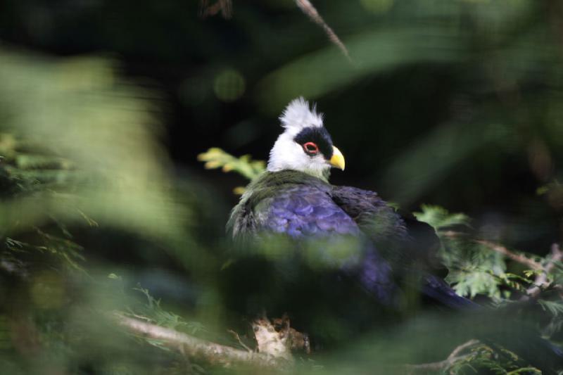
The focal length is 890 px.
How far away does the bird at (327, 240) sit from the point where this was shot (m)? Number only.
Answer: 0.845
